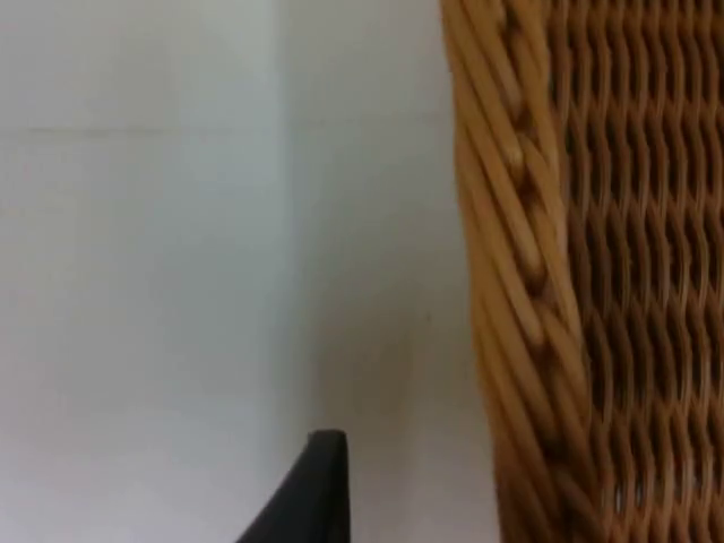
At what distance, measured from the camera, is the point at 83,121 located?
15.3 centimetres

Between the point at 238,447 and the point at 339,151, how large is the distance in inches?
2.86

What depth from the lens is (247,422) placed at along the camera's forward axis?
0.503 ft

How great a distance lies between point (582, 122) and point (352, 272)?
73 millimetres

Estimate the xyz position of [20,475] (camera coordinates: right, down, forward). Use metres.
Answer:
(-0.069, 0.039, 0.141)

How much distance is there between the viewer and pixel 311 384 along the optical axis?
0.518 ft

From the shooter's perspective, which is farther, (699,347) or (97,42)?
(699,347)

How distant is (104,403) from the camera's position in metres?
0.146

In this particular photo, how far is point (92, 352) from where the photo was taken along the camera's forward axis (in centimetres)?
14.7

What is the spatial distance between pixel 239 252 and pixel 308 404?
38mm

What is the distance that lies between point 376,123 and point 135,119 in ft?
0.184

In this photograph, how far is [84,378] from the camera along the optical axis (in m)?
0.146

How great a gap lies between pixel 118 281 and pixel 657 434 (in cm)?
13.6

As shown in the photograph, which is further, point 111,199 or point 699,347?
point 699,347

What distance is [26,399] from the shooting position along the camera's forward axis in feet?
0.468

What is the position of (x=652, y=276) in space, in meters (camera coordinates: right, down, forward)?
(0.075, -0.002, 0.183)

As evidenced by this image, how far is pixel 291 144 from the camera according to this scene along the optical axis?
16.4cm

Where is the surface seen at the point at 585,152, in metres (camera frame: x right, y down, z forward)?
(0.057, -0.034, 0.180)

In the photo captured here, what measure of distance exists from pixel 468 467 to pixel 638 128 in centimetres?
10.0

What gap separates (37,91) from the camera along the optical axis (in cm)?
15.1
